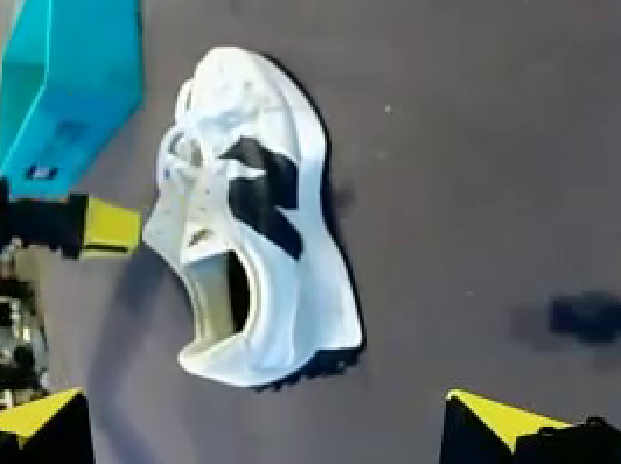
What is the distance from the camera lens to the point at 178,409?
0.536 metres

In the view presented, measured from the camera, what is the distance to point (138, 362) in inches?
24.01

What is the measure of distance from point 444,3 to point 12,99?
0.845 metres

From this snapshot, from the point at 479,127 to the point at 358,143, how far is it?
0.099 meters

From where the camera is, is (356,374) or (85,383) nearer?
(356,374)

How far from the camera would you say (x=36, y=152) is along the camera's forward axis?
0.661 m

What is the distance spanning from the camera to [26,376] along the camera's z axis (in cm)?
347.3

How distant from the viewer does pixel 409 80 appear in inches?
12.92

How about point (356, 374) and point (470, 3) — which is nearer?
point (470, 3)

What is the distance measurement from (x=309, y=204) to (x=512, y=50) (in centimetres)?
18.5

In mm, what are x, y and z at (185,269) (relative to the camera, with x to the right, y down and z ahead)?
(-91, 28, 351)

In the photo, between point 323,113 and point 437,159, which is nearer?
point 437,159

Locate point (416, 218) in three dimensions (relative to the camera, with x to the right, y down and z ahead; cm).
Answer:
(7.2, -0.9, 32.5)

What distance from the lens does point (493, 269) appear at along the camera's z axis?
0.286 meters

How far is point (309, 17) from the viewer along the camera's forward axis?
397 millimetres

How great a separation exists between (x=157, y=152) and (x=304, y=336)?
349 millimetres

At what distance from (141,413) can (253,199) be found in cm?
42.7

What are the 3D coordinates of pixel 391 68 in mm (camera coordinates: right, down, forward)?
(60, -118, 340)

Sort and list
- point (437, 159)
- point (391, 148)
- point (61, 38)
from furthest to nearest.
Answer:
1. point (61, 38)
2. point (391, 148)
3. point (437, 159)

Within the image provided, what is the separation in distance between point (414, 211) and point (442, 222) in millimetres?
23

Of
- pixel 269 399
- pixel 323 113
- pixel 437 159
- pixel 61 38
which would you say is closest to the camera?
pixel 437 159

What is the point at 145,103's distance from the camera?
1.982ft

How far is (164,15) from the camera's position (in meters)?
0.578
